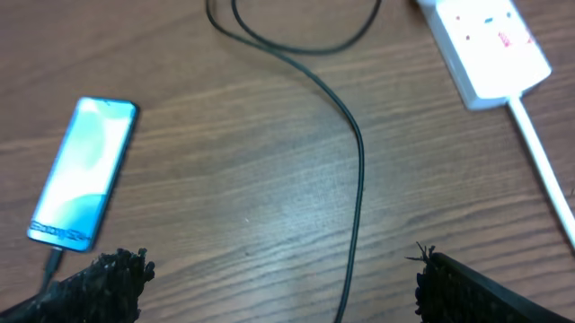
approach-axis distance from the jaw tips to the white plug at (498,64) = 178 millimetres
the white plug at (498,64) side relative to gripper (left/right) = right
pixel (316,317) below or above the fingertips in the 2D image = below
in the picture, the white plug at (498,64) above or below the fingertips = above
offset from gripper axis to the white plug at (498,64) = 174 millimetres to the right / 45 millimetres up
